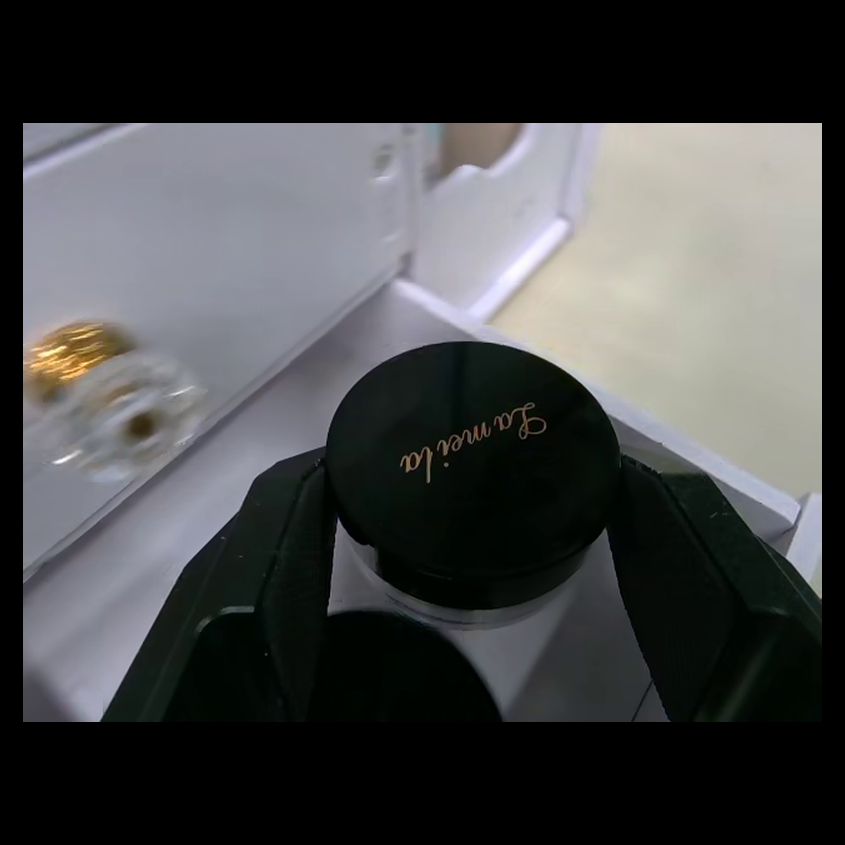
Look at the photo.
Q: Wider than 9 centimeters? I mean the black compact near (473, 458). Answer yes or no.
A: No
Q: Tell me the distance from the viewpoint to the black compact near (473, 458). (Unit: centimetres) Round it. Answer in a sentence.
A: By my estimate, the black compact near (473, 458) is 8 centimeters from the camera.
